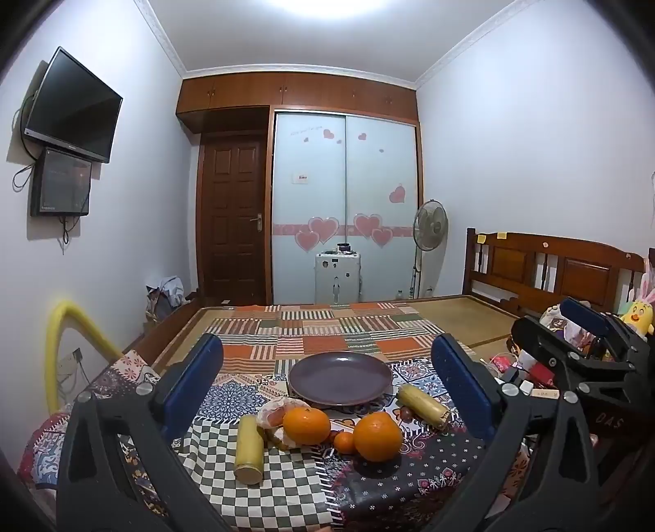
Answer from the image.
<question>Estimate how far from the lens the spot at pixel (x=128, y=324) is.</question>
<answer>The range from the camera to the spot at pixel (x=128, y=324) is 133 cm.</answer>
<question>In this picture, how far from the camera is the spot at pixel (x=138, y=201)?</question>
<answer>The spot at pixel (x=138, y=201) is at a depth of 150 cm.</answer>
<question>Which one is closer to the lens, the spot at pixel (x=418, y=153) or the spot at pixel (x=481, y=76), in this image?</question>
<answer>When the spot at pixel (x=418, y=153) and the spot at pixel (x=481, y=76) are compared by distance to the camera, the closer is the spot at pixel (x=481, y=76).</answer>
